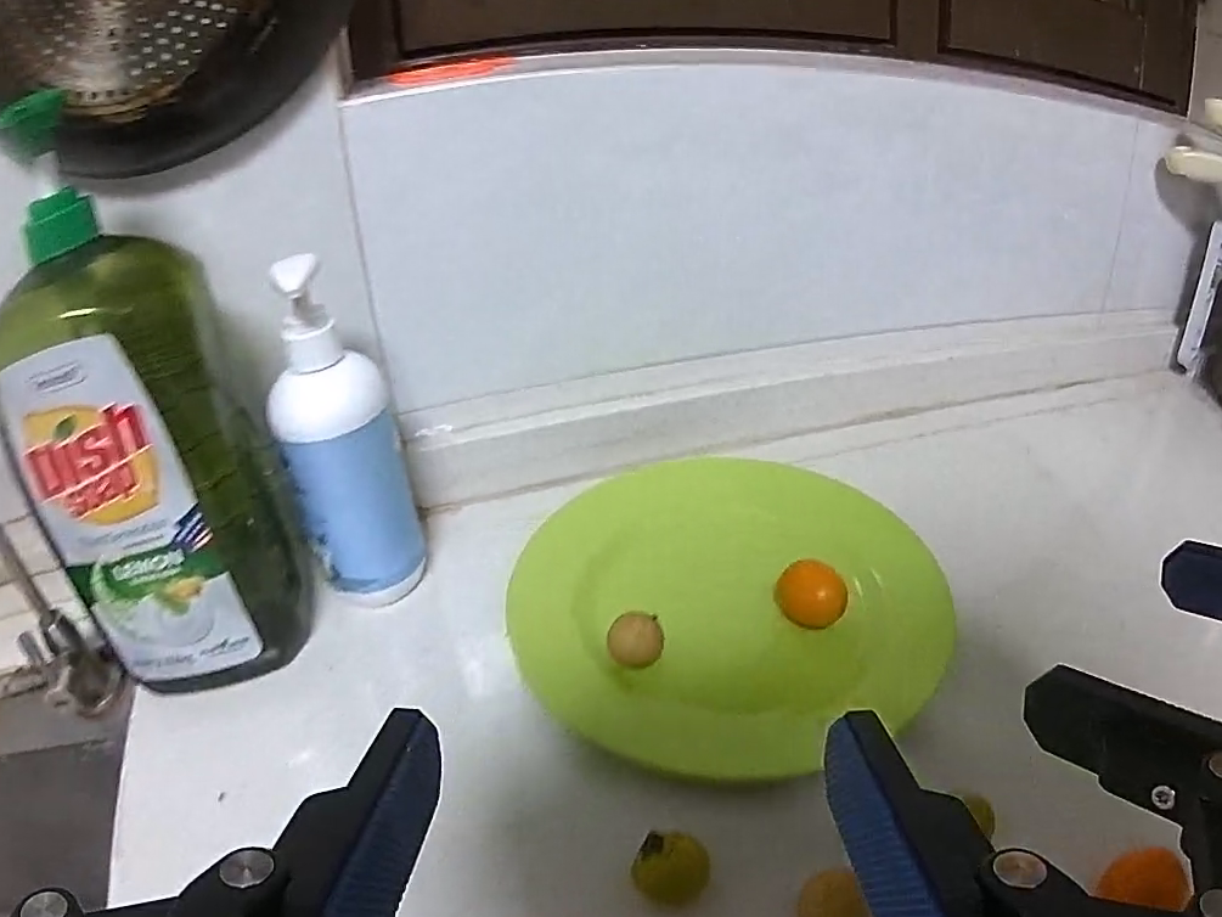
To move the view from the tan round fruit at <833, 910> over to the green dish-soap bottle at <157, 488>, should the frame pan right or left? Left.
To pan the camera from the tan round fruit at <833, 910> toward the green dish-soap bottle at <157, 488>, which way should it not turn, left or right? Right.
